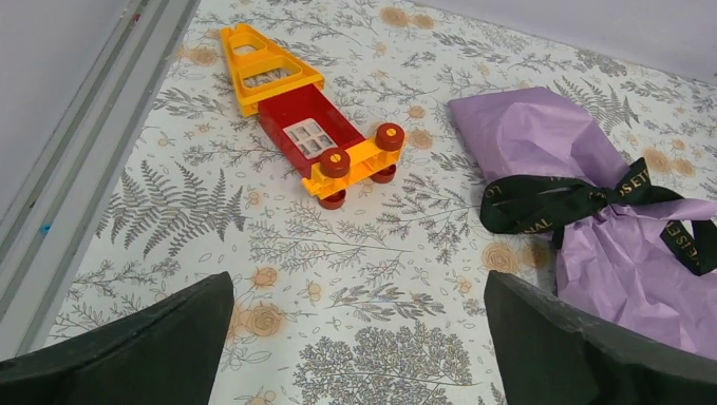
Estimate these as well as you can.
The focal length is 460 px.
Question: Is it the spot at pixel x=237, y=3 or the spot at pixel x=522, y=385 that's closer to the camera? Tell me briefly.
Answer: the spot at pixel x=522, y=385

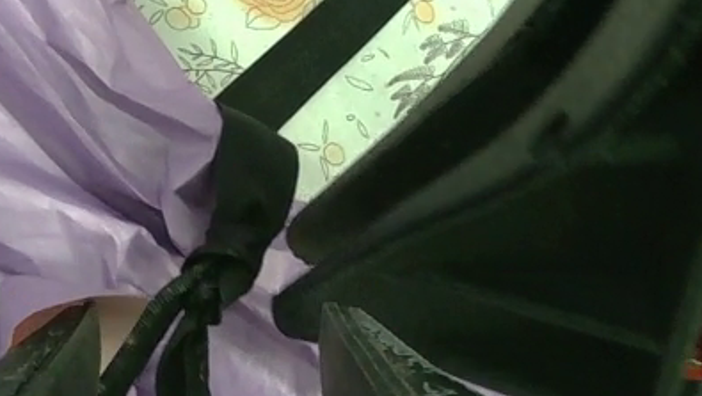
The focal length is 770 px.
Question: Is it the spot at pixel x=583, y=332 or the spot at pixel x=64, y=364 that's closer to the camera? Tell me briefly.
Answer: the spot at pixel x=64, y=364

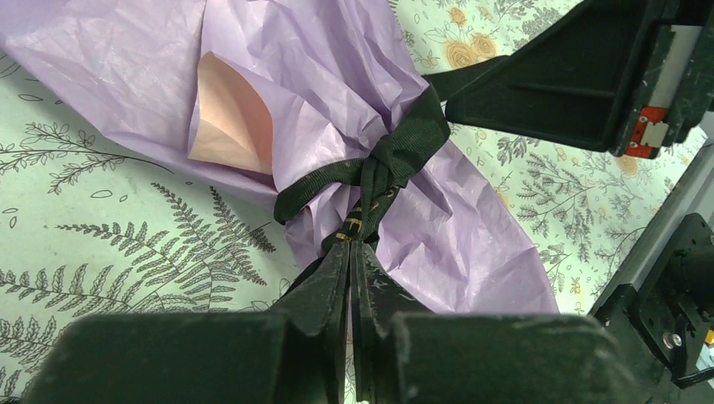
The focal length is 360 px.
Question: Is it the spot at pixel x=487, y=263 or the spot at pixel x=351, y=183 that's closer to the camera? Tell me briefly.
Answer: the spot at pixel x=351, y=183

